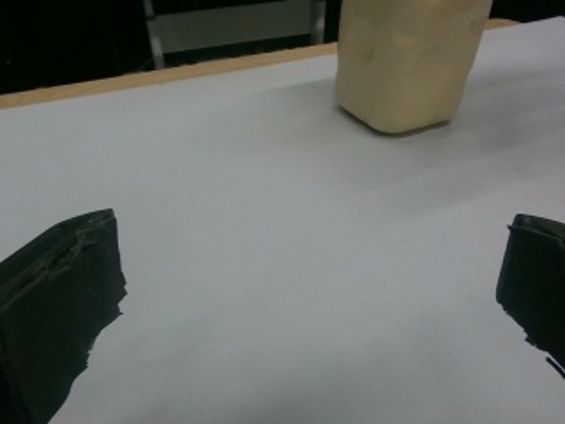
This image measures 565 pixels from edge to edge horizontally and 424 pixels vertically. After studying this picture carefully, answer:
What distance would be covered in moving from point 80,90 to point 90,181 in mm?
225

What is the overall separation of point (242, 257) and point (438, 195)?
0.432 feet

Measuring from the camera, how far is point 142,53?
61.52 inches

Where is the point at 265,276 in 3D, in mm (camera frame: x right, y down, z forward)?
(-9, 32, 193)

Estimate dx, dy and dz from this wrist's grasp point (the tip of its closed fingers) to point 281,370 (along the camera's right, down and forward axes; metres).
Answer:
(-0.007, 0.057, 0.042)

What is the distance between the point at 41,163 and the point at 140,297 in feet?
0.521

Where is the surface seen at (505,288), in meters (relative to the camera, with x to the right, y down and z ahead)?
(0.051, 0.017, 0.088)

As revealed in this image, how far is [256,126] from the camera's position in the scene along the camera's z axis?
1.035 ft

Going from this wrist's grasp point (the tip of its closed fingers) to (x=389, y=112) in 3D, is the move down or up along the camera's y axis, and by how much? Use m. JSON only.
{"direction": "up", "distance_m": 0.081}

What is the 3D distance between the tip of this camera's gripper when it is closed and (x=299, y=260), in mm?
90

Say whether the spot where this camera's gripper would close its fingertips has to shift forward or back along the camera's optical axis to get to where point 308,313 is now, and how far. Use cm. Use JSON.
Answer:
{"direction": "forward", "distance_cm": 6.2}

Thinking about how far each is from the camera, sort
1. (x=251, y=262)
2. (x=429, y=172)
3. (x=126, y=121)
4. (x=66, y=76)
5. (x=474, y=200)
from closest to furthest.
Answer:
1. (x=251, y=262)
2. (x=474, y=200)
3. (x=429, y=172)
4. (x=126, y=121)
5. (x=66, y=76)

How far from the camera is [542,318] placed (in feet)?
0.257

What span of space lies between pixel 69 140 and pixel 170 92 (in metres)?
0.109

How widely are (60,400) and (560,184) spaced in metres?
0.295

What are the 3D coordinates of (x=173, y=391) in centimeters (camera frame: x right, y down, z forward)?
(-4.3, 7.0, 14.8)

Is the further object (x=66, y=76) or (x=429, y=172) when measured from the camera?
(x=66, y=76)

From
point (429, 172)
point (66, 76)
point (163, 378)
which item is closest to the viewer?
point (163, 378)

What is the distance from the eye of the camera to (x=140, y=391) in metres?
0.148

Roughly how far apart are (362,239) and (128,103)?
0.848ft

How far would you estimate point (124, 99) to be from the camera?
357 mm

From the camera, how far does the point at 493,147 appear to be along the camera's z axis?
0.949 ft

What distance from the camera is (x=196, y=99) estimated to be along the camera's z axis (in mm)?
356

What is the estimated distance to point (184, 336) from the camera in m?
0.167

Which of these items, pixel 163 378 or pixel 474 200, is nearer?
pixel 163 378

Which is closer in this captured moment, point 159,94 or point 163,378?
point 163,378

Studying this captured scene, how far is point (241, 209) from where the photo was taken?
233mm
